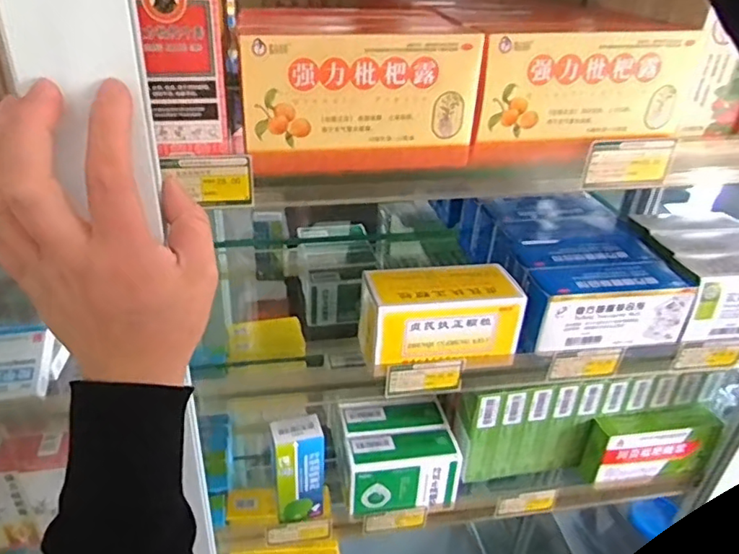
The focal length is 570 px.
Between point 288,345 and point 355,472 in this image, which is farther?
point 288,345

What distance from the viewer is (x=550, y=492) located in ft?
2.197

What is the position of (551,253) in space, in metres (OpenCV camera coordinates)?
(0.183, -0.024, 0.590)

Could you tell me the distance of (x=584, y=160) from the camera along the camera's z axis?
44.1 centimetres

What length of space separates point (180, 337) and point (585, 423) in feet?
1.746

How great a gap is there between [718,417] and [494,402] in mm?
269

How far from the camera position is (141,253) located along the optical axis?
0.270 m

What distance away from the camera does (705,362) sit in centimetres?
59.7

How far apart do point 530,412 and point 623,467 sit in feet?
0.457

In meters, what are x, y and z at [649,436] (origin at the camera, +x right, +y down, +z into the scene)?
(0.313, 0.179, 0.661)

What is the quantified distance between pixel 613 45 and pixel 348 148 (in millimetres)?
196

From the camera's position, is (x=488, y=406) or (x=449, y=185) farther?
(x=488, y=406)

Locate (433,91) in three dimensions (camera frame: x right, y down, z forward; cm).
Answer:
(4.3, -12.6, 38.8)

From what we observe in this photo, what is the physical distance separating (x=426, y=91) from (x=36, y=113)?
0.795 feet

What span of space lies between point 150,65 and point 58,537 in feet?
0.912

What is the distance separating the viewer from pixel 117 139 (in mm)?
246

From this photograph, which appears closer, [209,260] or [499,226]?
[209,260]

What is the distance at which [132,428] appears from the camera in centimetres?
30.6

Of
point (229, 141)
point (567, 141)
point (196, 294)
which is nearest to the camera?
point (196, 294)

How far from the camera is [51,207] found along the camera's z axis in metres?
0.243

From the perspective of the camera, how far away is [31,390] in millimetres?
444

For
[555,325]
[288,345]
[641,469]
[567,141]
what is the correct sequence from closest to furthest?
[567,141]
[555,325]
[641,469]
[288,345]

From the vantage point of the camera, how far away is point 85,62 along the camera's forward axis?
0.250 metres
